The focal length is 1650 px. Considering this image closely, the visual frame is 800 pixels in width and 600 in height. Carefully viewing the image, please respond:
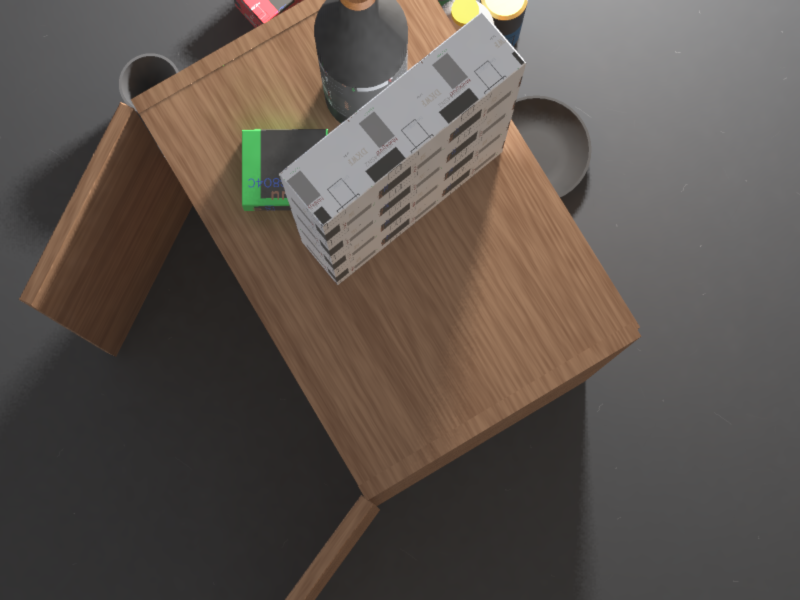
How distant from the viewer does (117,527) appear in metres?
1.900

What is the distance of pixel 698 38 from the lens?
198.0 centimetres

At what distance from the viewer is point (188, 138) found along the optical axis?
1.506 metres

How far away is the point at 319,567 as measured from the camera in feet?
4.766

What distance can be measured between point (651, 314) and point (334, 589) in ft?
1.601

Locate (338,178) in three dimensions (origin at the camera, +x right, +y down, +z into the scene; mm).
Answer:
(-45, -89, 1203)

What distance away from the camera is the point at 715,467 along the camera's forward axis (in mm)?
1909

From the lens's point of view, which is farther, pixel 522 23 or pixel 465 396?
pixel 522 23

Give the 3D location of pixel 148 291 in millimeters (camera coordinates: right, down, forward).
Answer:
(-295, -10, 1931)

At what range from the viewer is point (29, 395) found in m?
1.921

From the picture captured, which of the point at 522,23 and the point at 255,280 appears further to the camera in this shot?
the point at 522,23

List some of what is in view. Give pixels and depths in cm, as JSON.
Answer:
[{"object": "box", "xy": [405, 149], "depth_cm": 120.6}]

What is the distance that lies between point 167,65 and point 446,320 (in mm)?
576

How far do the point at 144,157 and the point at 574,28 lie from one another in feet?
2.002

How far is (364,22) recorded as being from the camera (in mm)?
1259

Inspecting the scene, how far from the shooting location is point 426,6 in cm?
152.3

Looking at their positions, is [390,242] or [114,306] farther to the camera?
[114,306]

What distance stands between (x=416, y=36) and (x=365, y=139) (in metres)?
0.339
